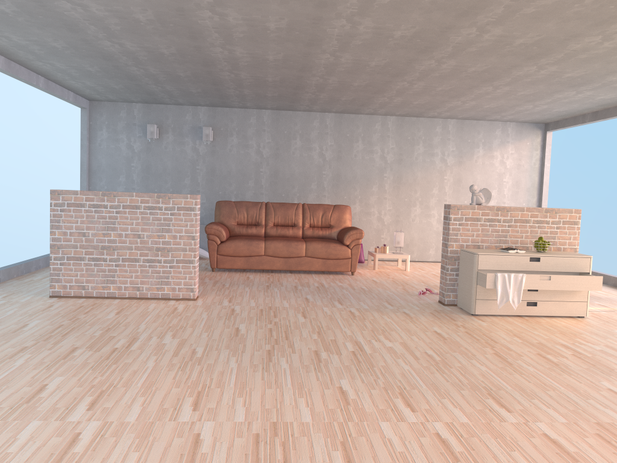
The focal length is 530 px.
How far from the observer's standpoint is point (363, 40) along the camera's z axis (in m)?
4.68

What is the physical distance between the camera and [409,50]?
4.97 metres

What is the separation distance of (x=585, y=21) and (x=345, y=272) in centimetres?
453

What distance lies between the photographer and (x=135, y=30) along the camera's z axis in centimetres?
465

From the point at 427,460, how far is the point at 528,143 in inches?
320

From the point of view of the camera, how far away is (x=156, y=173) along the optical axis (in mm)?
8796

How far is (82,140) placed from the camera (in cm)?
858

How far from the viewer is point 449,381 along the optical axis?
3.26 metres

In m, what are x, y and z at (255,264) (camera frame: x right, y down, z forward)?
(-0.73, 0.46, 7.29)

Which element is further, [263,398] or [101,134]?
[101,134]

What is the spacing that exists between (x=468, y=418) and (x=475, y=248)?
10.0ft

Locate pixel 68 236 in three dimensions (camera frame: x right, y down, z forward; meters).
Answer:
(-2.34, 0.04, 5.21)

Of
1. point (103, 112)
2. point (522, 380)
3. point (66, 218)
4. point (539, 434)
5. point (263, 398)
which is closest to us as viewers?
point (539, 434)

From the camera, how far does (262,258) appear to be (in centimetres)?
730

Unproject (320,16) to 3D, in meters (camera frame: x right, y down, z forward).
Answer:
(0.09, -1.65, 4.10)

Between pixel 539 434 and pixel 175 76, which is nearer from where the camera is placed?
pixel 539 434

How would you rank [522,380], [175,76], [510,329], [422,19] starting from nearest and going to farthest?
1. [522,380]
2. [422,19]
3. [510,329]
4. [175,76]

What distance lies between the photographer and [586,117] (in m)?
8.06

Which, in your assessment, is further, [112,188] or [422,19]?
[112,188]

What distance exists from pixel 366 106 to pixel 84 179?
465 cm

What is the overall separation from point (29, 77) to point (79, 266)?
2.76 meters

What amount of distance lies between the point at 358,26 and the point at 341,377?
275 centimetres

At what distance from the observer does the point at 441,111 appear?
839cm
